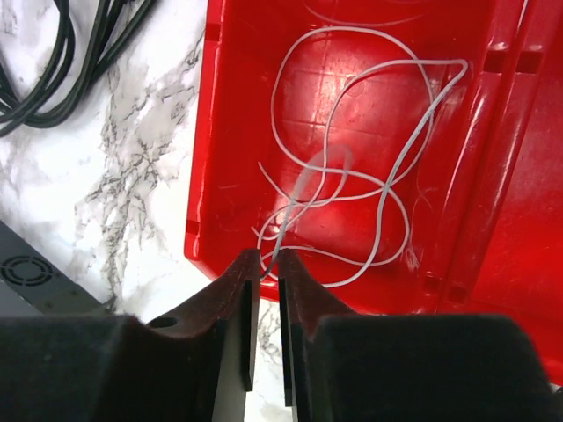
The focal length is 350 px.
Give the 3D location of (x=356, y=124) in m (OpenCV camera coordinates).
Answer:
(0.045, -0.055, 0.213)

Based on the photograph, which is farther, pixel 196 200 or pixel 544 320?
pixel 544 320

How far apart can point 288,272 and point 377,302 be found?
0.390 ft

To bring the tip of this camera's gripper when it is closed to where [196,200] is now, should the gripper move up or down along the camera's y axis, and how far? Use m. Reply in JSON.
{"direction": "up", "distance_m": 0.026}

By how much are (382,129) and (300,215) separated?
76 mm

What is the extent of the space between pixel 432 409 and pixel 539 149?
0.212 metres

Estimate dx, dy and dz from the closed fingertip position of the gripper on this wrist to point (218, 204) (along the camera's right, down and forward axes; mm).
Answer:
(-28, -24, 30)

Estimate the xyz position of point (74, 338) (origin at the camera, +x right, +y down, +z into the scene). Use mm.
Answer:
(-20, 12, 33)

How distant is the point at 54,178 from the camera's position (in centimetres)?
29.4

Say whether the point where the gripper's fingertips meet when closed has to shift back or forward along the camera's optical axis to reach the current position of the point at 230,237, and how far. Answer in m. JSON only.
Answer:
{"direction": "forward", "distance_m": 0.053}

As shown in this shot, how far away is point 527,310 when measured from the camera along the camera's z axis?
207 millimetres

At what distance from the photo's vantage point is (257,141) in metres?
0.209

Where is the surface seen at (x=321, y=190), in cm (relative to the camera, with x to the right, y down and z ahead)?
(2.5, -1.5, 22.7)

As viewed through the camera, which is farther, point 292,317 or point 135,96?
point 135,96

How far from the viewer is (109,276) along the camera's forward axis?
0.979 feet

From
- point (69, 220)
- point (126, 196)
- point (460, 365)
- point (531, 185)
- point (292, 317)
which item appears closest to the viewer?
point (460, 365)

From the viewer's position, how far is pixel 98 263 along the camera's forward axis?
0.981 ft

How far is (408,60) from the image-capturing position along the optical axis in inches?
7.76

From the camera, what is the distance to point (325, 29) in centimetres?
20.6

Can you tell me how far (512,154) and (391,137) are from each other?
89 millimetres

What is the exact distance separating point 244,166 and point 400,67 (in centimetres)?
10.8

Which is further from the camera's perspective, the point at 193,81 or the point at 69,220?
the point at 69,220

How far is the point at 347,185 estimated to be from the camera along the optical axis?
22.2 centimetres

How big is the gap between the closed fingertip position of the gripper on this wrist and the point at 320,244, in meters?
0.092

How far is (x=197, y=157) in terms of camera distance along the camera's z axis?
0.162 meters

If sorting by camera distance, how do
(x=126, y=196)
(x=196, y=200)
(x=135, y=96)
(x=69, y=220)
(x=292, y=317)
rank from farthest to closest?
(x=69, y=220) > (x=126, y=196) > (x=135, y=96) > (x=196, y=200) > (x=292, y=317)

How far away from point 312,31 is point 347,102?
4.7 centimetres
